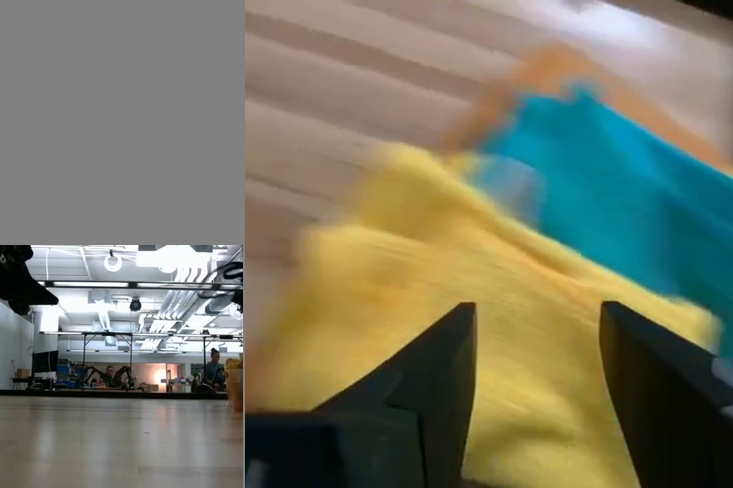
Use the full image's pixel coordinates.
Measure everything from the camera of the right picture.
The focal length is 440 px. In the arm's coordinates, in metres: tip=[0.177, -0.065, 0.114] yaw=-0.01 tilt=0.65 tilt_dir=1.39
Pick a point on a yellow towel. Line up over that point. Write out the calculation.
Yellow towel: pixel (455, 273)
Spot straight below the gripper: (509, 338)
Gap right in the picture ≈ -0.021 m
Gap up in the picture ≈ 0.024 m
Picture right, in the arm's axes = (cos(yaw), sin(yaw)) = (cos(-0.01), sin(-0.01)) = (1.000, -0.010)
Picture up, in the arm's axes = (-sin(yaw), cos(yaw)) = (0.010, 1.000)
Move = gap right × picture right + gap up × picture up = -0.021 × (1.000, -0.010) + 0.024 × (0.010, 1.000) = (-0.021, 0.024) m
Target = tip + move = (0.177, -0.065) + (-0.021, 0.024) = (0.156, -0.041) m
Distance to move = √((-0.021)² + 0.024²) = 0.032 m
Already lined up (within 0.02 m)? 0.032 ≥ 0.02, so no
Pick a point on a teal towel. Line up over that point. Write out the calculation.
Teal towel: pixel (644, 204)
Spot straight below the gripper: (509, 338)
Gap right in the picture ≈ 0.064 m
Gap up in the picture ≈ 0.063 m
Picture right, in the arm's axes = (cos(yaw), sin(yaw)) = (cos(-0.01), sin(-0.01)) = (1.000, -0.010)
Picture up, in the arm's axes = (-sin(yaw), cos(yaw)) = (0.010, 1.000)
Move = gap right × picture right + gap up × picture up = 0.064 × (1.000, -0.010) + 0.063 × (0.010, 1.000) = (0.065, 0.062) m
Target = tip + move = (0.177, -0.065) + (0.065, 0.062) = (0.242, -0.003) m
Distance to move = √(0.065² + 0.062²) = 0.090 m
Already lined up (within 0.02 m)? 0.090 ≥ 0.02, so no
